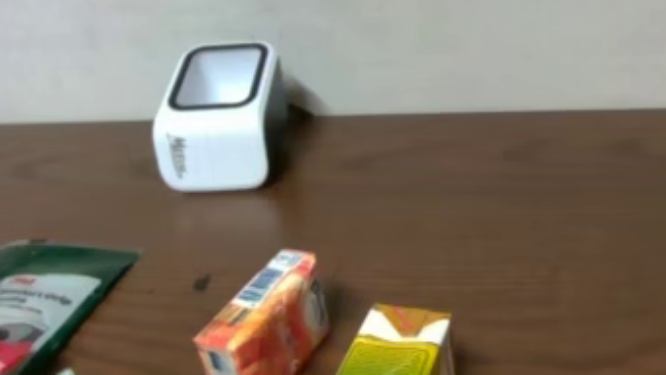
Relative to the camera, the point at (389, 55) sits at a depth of 592 millimeters.
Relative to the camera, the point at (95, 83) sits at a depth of 687 millimeters.
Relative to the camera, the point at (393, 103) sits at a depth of 616 millimeters.
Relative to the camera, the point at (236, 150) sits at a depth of 506 millimeters.
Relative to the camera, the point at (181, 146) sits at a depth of 510 millimeters.
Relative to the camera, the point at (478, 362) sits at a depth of 322 millimeters.
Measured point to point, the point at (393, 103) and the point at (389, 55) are 47 millimeters apart.
